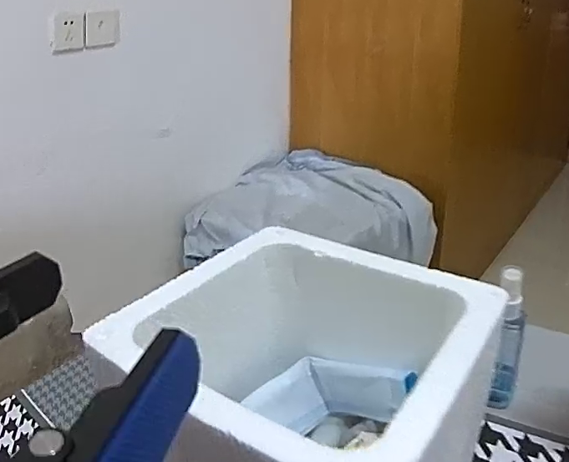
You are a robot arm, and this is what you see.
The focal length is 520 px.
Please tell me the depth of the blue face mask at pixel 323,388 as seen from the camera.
Roughly 37.1 centimeters
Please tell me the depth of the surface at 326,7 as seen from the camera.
Roughly 149.2 centimeters
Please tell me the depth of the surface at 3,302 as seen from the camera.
Roughly 13.6 centimeters
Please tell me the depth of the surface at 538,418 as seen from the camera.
Roughly 38.3 centimeters
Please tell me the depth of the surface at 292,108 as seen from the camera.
Roughly 171.3 centimeters
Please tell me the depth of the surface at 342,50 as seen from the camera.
Roughly 151.1 centimeters
